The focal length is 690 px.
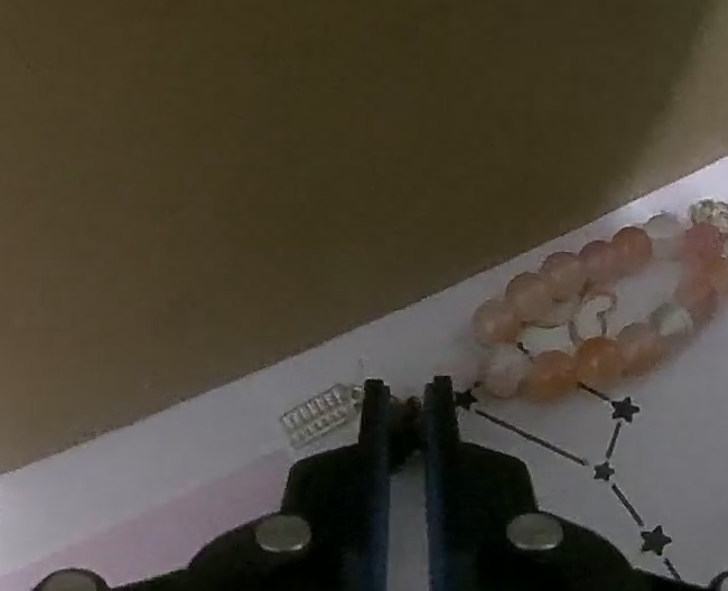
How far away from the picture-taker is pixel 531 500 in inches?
3.53

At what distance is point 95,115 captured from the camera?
0.090 m

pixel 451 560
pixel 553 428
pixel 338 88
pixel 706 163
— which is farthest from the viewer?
pixel 706 163

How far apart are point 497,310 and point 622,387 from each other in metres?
0.031

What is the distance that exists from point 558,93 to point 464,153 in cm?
2.2

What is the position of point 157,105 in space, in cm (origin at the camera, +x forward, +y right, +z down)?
(9.4, -3.0, -2.7)

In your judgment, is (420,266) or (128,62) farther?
(420,266)

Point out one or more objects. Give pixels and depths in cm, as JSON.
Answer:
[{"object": "silver charm", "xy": [317, 420], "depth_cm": 13.8}]

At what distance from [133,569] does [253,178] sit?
0.255 ft

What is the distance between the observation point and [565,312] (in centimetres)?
14.5

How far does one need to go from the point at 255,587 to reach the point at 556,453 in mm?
73

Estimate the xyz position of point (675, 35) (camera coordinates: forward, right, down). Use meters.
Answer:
(0.127, 0.065, -0.054)

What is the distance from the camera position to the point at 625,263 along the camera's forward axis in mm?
149

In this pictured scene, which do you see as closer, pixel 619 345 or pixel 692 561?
pixel 692 561

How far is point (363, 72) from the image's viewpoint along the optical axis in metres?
0.104

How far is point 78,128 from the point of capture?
90 millimetres

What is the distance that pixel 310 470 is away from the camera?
99 mm

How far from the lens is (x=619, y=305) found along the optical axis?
5.69 inches
